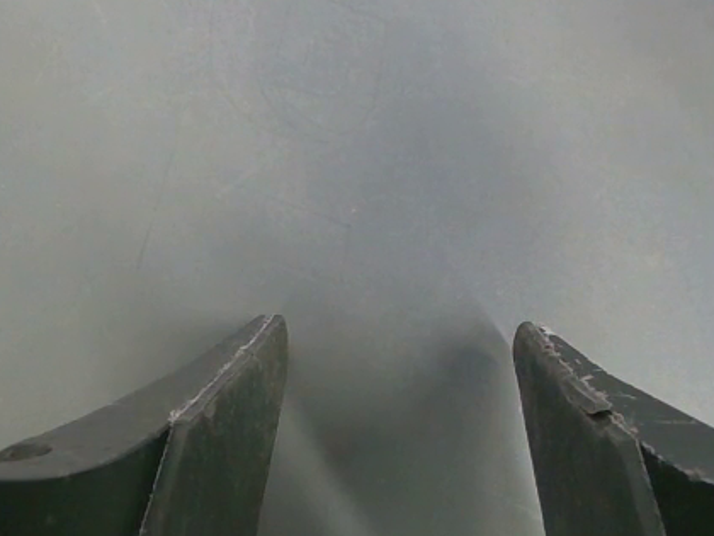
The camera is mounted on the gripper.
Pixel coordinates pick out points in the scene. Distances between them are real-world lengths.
the spot at (607, 201) distance from the spot at (198, 74): 4.5 inches.
3D dist the spot at (235, 228) to the spot at (633, 0): 5.6 inches.
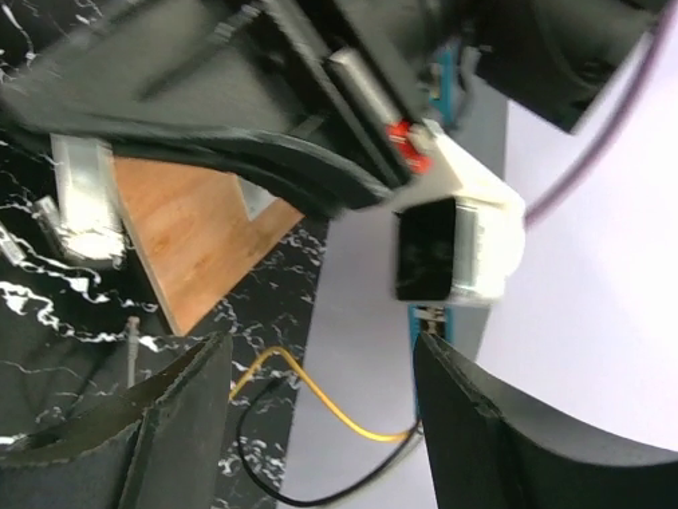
the spot at (454, 496) distance from the spot at (294, 46): 5.4 inches.
3D dist the spot at (669, 118) to the spot at (481, 216): 26.2 inches.
